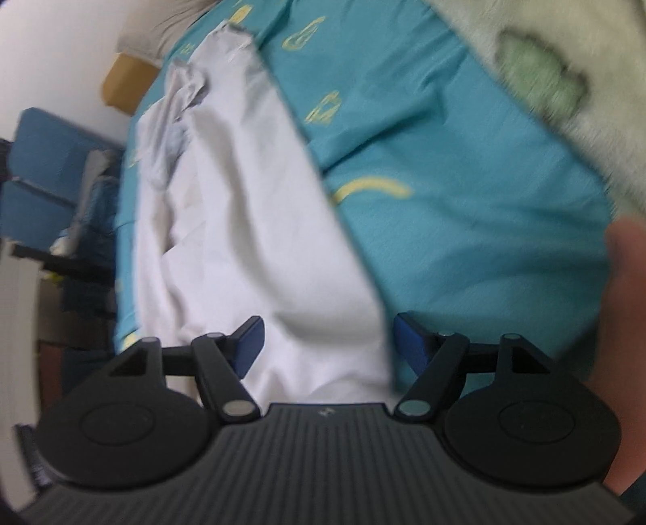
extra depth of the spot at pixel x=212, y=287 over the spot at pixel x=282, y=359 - 4.9 cm
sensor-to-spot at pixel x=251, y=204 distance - 21.9 cm
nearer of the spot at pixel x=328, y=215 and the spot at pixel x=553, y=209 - The spot at pixel x=553, y=209
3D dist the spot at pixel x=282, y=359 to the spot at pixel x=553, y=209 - 18.1 cm
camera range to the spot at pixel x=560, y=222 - 12.7 cm
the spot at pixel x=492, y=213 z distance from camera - 14.6 cm
